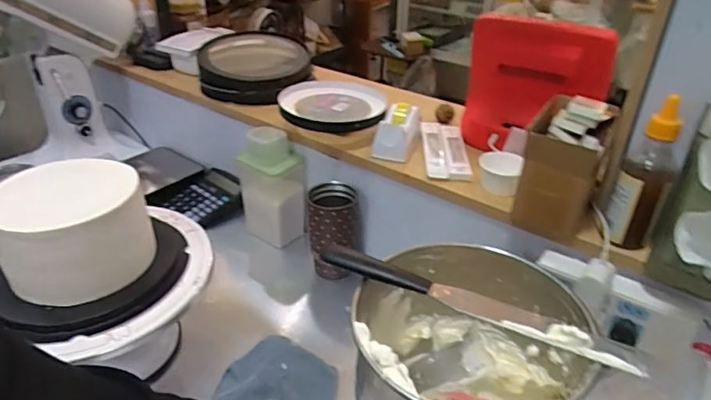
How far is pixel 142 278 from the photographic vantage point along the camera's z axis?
604mm

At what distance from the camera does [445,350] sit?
64.5cm

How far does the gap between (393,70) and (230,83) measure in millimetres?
1976

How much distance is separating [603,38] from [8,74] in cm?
118.6

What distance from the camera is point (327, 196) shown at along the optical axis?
825mm

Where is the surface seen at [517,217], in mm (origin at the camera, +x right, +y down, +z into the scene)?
(207, 22, 641)

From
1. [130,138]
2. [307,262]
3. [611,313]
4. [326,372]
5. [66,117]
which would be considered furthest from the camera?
[130,138]

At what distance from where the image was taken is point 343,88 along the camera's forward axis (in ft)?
2.956

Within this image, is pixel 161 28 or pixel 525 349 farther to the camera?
pixel 161 28

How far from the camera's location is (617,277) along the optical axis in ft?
1.897

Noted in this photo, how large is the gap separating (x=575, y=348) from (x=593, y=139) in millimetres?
249

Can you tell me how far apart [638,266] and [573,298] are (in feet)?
0.459

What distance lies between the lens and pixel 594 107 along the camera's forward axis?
1.969 ft

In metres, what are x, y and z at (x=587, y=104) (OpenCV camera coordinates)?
(0.280, -0.115, 0.605)

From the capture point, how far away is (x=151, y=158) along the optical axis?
3.870ft

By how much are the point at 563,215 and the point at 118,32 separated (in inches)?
43.33

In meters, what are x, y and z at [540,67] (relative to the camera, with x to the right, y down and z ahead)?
(0.266, -0.191, 0.723)

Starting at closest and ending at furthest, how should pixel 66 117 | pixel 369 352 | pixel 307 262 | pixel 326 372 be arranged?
pixel 369 352
pixel 326 372
pixel 307 262
pixel 66 117

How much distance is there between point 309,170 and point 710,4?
585mm

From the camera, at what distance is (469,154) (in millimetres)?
819

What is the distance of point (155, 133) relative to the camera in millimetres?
1222

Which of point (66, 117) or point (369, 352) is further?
point (66, 117)

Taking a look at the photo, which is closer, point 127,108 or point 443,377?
point 443,377
